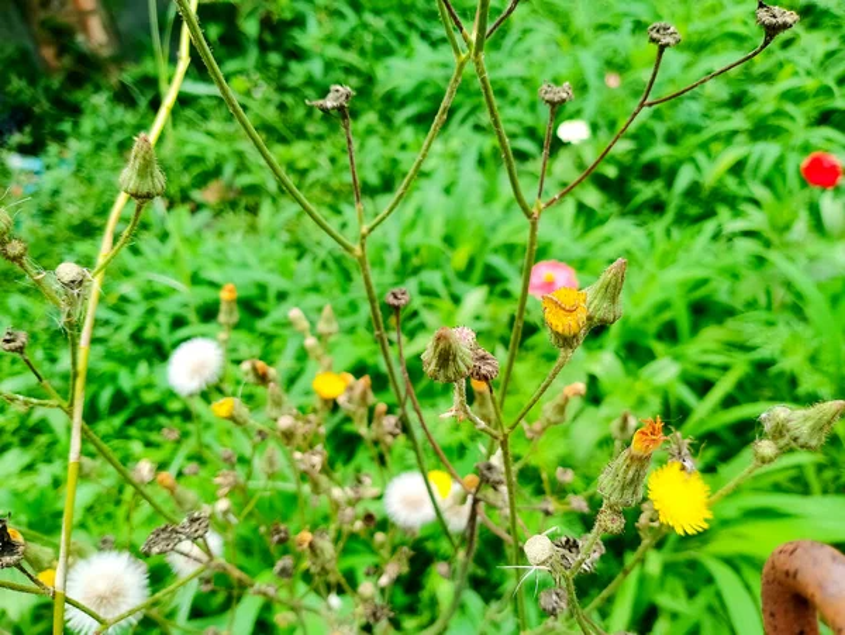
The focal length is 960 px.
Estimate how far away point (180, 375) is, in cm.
43.9
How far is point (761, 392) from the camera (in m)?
0.492
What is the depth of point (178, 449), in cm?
52.4
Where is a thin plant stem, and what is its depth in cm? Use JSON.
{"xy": [395, 380], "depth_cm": 31.6}
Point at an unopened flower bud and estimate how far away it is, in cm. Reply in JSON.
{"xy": [607, 294], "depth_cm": 24.0}
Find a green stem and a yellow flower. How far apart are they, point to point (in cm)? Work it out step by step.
Green stem: pixel (426, 145), depth ~ 24.6 cm
Yellow flower: pixel (680, 499), depth ~ 24.8 cm
Gap in the image plane ~ 11.2 cm
Depth gap = 24.8 - 24.6 = 0.2 cm
Straight-line distance = sqrt(gap in the image plane**2 + depth gap**2) = sqrt(11.2**2 + 0.2**2) = 11.2 cm
